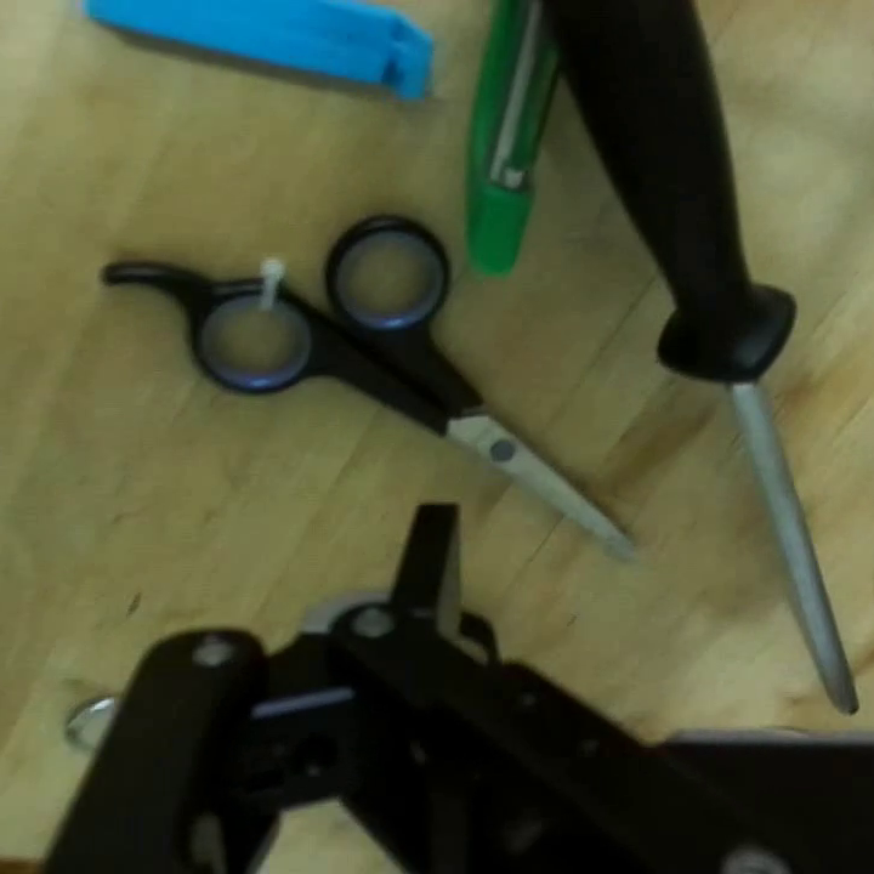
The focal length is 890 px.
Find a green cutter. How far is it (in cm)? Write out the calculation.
Pixel: (505, 170)
Endpoints: (468, 129), (539, 142)
Size in the image = sqrt((539 - 468)**2 + (142 - 129)**2) = 72 px
Actual size ~ 1.6 cm
Distance from the camera = focal length * actual size / size in the image = 890 * 1.6 / 72 = 19.8 cm
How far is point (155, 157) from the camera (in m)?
0.18
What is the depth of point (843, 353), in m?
0.27
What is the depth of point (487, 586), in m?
0.28
